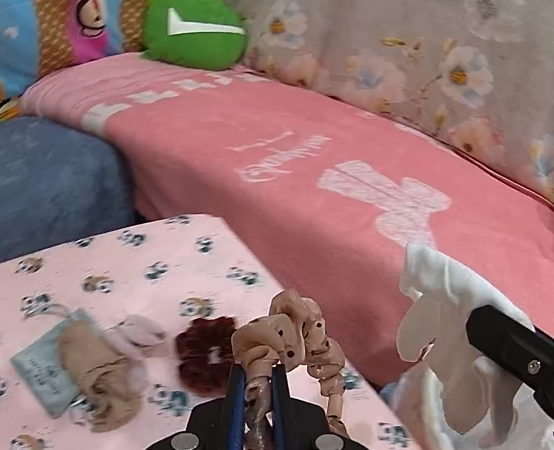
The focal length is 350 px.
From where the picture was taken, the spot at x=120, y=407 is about 23 cm away.
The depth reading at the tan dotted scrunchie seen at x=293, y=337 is 12 cm.
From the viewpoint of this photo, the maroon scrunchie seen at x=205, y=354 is 28 cm away.
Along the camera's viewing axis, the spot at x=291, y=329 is 12 cm out.
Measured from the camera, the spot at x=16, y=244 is 48 cm away.
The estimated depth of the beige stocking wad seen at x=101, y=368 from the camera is 23 cm.
